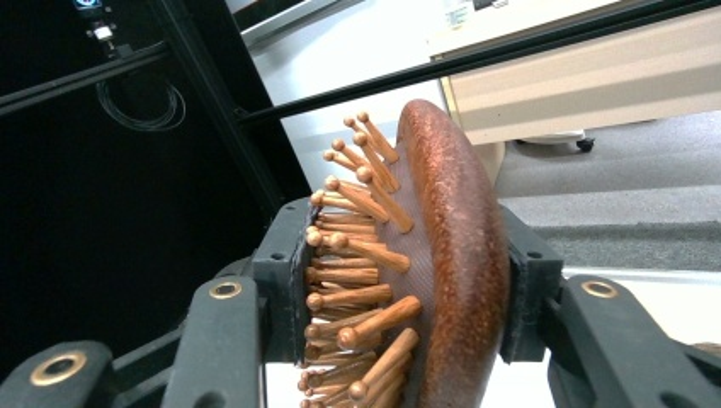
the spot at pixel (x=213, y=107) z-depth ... 1.34 m
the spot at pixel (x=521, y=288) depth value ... 0.08 m
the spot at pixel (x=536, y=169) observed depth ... 1.64 m
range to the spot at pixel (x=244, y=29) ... 1.41 m
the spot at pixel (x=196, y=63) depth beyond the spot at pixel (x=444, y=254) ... 1.19 m
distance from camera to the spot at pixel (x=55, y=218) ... 1.06 m
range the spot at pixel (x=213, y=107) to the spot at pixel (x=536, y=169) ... 1.37 m
